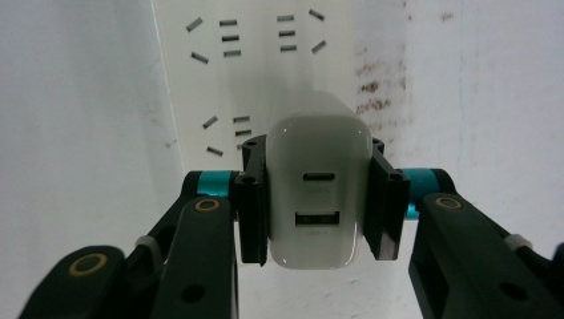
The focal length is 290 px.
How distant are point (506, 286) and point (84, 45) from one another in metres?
0.18

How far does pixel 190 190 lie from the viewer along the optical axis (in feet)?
0.29

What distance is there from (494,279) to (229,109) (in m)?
0.11

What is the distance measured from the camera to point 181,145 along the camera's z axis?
0.13 m

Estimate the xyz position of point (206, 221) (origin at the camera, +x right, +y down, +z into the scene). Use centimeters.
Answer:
(-1.8, 1.5, 6.8)

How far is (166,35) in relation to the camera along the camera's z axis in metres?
0.12

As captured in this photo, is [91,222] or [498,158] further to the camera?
[498,158]

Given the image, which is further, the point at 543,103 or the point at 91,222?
the point at 543,103

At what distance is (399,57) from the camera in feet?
0.55

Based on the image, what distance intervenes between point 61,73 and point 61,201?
0.07 metres

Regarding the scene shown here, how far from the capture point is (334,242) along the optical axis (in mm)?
95

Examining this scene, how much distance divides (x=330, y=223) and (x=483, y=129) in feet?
0.51

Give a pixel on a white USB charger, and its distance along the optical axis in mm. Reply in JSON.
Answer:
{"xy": [319, 180], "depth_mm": 88}

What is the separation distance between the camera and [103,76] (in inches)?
5.77

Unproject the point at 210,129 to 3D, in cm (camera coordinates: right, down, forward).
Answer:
(-3.2, -1.4, 13.3)

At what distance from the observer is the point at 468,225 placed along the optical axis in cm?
6.5

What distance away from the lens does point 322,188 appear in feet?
0.29

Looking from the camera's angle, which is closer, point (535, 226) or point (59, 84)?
point (59, 84)
